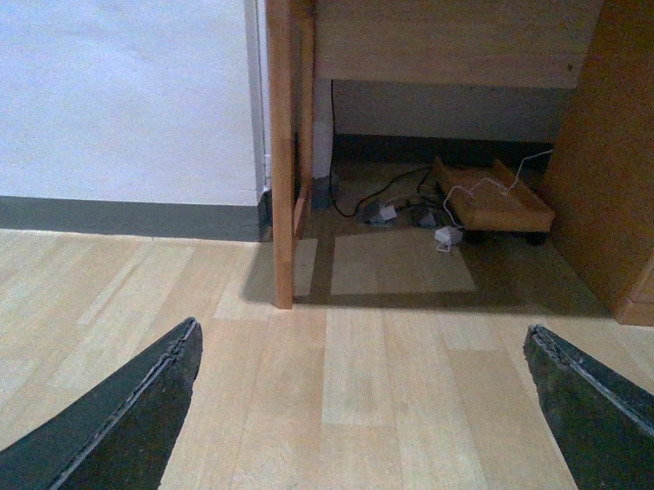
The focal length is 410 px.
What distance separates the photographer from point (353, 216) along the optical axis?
50.88 inches

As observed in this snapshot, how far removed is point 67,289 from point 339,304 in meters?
0.633

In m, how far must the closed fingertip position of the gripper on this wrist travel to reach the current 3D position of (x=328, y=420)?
0.615

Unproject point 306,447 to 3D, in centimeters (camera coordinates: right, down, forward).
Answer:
(-3.1, 30.1, 62.1)

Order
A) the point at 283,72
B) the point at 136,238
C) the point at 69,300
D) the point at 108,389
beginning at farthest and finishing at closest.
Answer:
1. the point at 136,238
2. the point at 69,300
3. the point at 283,72
4. the point at 108,389

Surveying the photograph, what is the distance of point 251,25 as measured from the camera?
938 mm

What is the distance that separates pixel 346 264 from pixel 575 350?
0.970 m

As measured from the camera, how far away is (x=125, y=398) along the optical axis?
7.1 centimetres

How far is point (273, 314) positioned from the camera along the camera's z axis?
0.880 metres

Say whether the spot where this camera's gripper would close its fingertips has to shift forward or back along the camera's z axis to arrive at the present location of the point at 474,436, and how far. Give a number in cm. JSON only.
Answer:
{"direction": "forward", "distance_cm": 53.7}

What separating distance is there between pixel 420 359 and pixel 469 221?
0.526 metres

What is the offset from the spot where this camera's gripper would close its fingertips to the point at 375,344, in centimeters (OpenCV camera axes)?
(8.8, 16.5, 71.0)

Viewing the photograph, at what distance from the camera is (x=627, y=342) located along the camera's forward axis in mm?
823

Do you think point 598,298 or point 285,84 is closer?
point 285,84

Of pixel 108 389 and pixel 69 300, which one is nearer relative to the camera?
pixel 108 389

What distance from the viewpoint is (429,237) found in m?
1.190

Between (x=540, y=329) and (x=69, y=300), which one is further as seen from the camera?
(x=69, y=300)

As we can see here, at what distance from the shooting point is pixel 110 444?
2.59 inches

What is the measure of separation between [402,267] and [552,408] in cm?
97.1

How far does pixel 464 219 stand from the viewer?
117.5cm

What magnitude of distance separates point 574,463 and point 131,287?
3.305ft

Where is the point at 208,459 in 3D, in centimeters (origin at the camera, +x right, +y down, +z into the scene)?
(-17.4, 31.0, 59.9)

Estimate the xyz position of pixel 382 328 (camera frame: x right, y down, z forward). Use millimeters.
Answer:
(117, 162, 854)

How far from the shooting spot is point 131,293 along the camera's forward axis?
93.2 centimetres

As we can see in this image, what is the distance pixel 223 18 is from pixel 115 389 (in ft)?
3.394

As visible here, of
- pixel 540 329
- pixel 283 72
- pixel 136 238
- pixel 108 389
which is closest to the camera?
pixel 108 389

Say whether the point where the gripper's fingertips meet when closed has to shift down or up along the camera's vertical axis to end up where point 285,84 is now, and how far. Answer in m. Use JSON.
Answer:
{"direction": "up", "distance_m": 0.299}
